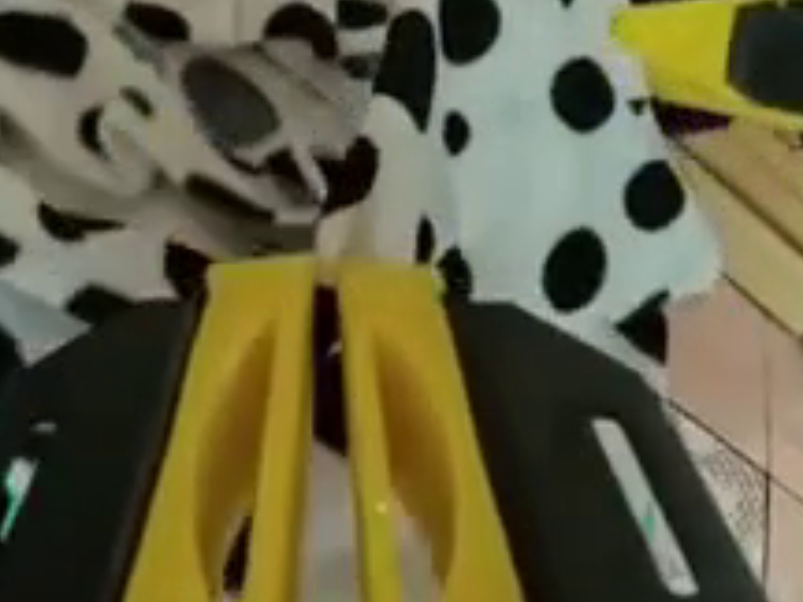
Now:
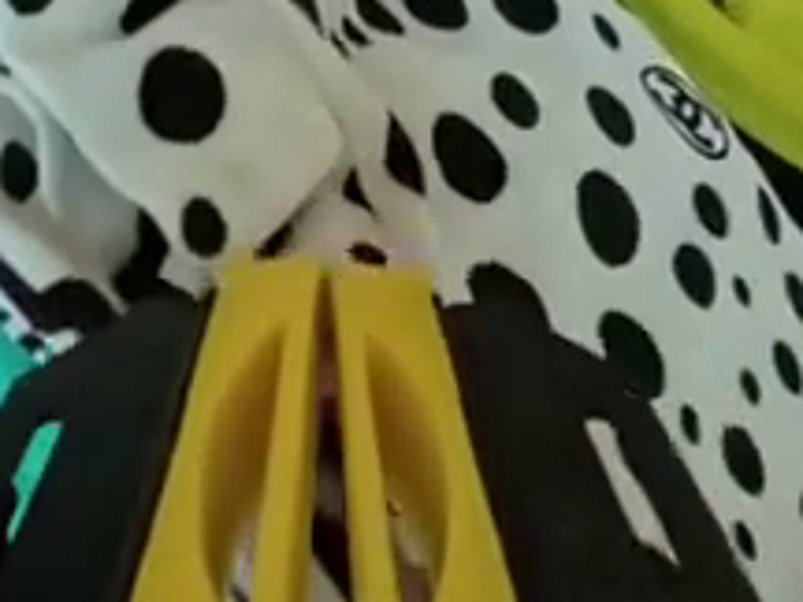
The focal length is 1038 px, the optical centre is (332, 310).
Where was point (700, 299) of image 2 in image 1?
out of view
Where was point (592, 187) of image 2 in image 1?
out of view
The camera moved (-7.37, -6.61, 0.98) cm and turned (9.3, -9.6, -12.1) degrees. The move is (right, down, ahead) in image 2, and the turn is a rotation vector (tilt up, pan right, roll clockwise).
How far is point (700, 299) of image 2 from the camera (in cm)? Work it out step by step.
In image 1: out of view, so can't triangulate
Depth: about 34.7 cm
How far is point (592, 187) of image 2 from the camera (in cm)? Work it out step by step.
In image 1: out of view, so can't triangulate
Depth: about 33.7 cm
